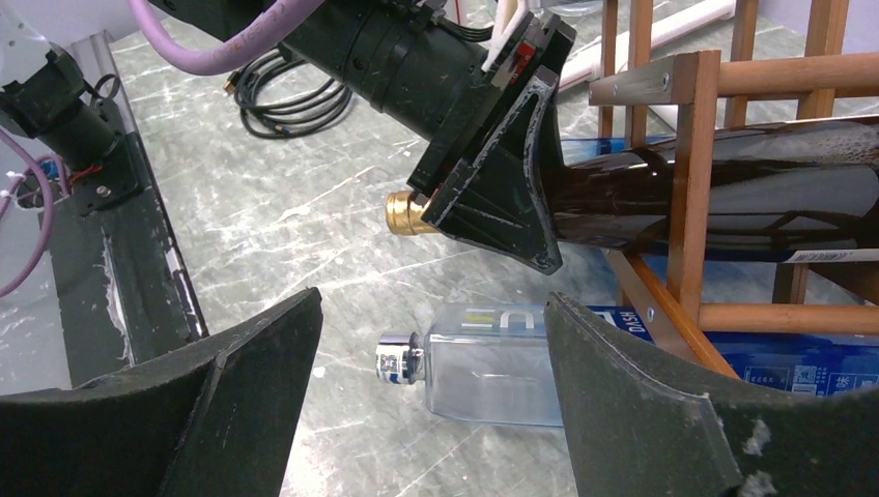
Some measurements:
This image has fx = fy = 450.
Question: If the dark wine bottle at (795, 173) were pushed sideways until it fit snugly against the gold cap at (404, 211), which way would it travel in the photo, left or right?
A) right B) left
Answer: B

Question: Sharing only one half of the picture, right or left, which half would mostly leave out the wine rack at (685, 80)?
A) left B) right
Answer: A

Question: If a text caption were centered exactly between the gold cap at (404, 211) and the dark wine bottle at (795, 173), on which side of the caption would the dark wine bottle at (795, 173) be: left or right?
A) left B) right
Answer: B

